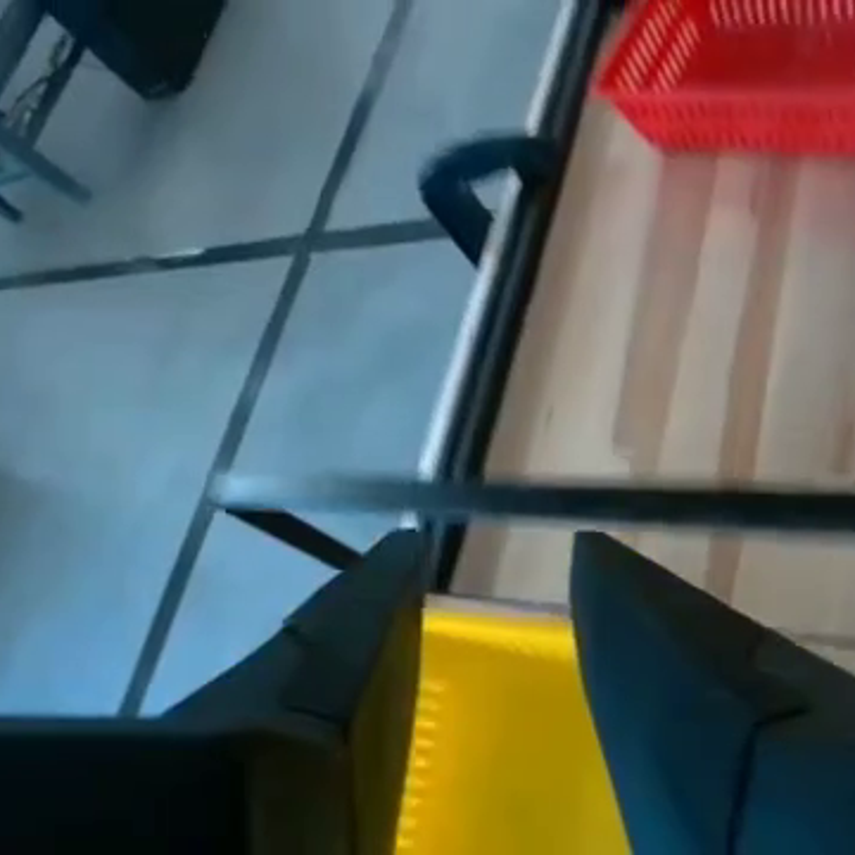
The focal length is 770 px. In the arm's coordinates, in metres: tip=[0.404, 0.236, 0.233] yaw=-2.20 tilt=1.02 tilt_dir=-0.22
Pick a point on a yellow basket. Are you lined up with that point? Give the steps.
Yellow basket: pixel (495, 725)
Spot straight below the gripper: (825, 772)
Gap right in the image ≈ -0.100 m
Gap up in the image ≈ 0.017 m
Image right, in the arm's axes = (cos(yaw), sin(yaw)) = (cos(-2.20), sin(-2.20)) = (-0.589, -0.808)
Image up, in the arm's axes = (-sin(yaw), cos(yaw)) = (0.808, -0.589)
Move = gap right × image right + gap up × image up = -0.100 × (-0.589, -0.808) + 0.017 × (0.808, -0.589) = (0.073, 0.071) m
New position = tip + move = (0.404, 0.236) + (0.073, 0.071) = (0.477, 0.307) m
Length of the move = √(0.073² + 0.071²) = 0.102 m
Lined up (within 0.02 m)? 0.102 ≥ 0.02, so no
